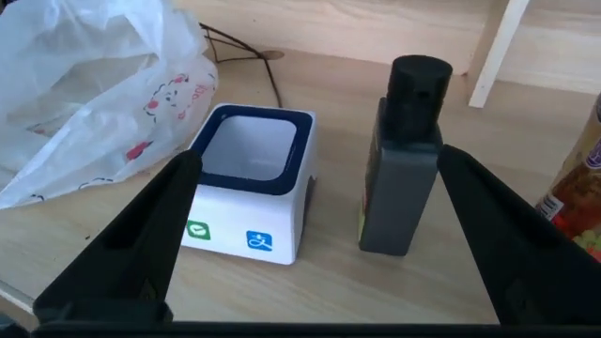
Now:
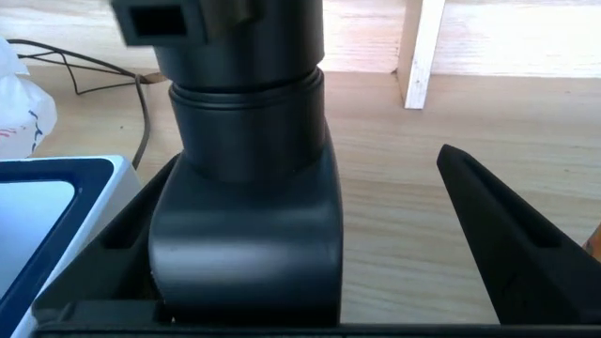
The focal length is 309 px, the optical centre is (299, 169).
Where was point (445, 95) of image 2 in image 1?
[503, 99]
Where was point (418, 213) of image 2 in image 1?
hidden
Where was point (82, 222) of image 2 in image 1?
[305, 141]
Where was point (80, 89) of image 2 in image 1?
[219, 58]
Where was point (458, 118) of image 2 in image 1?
[509, 119]
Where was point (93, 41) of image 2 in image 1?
[222, 19]
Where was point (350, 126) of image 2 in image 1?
hidden
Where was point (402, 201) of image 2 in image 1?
hidden
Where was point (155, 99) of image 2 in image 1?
[277, 74]
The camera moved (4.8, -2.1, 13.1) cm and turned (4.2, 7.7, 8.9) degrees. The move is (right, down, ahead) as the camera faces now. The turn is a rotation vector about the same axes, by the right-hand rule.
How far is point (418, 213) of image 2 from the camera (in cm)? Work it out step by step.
Match in image 1: hidden, so can't triangulate
Depth by eye ~ 20.1 cm
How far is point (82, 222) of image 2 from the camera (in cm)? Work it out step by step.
Match in image 1: (305, 141)
Lens distortion: small
Corrected for the turn = (305, 141) rotated by (-4.2, -7.7, -8.9) degrees = (261, 166)
Disparity in x = 261 - 82 = 179 px
Pixels from centre = 261 - 299 = -38 px
Depth = (focal length * move right - pixels from centre * move ahead) / disparity = (309 * 4.8 - (-38) * 13.1) / 179 = (1483.2 - (-497.8)) / 179 = 1981 / 179 = 11.1 cm
